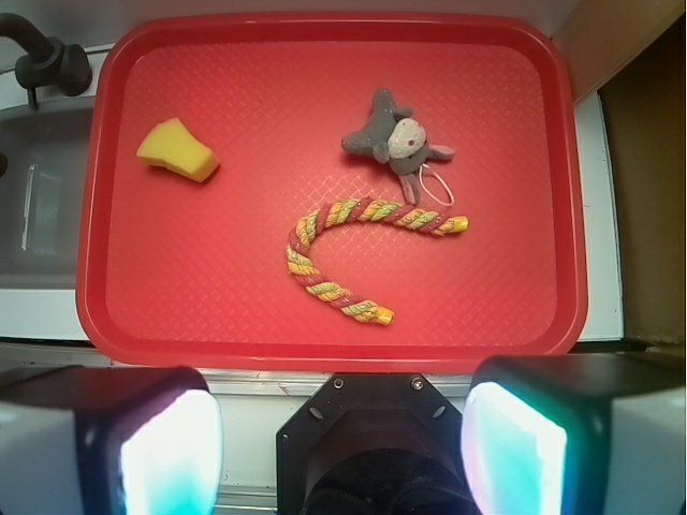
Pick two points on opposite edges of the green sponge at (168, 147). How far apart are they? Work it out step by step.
Actual span ≈ 6.2 cm
Opposite edges: (150, 130), (203, 180)
Apparent span = √((203 − 150)² + (180 − 130)²) = 73 px
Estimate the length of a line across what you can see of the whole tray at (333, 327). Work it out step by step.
Actual span ≈ 42.1 cm
Opposite edges: (86, 190), (578, 195)
Apparent span = √((578 − 86)² + (195 − 190)²) = 492 px
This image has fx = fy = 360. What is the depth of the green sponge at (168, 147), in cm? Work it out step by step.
Distance from the camera = focal length × actual span ÷ apparent span = 360 × 6.2 ÷ 73 = 30.6 cm
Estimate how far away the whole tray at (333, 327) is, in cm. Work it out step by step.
Distance from the camera = focal length × actual span ÷ apparent span = 360 × 42.1 ÷ 492 = 30.8 cm
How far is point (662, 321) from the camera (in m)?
0.26
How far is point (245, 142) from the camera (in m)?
0.31
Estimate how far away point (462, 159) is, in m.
0.30
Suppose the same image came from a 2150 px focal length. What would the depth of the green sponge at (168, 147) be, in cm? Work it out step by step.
Distance from the camera = focal length × actual span ÷ apparent span = 2150 × 6.2 ÷ 73 = 182.6 cm
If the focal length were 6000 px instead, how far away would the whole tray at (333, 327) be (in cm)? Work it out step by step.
Distance from the camera = focal length × actual span ÷ apparent span = 6000 × 42.1 ÷ 492 = 513.4 cm
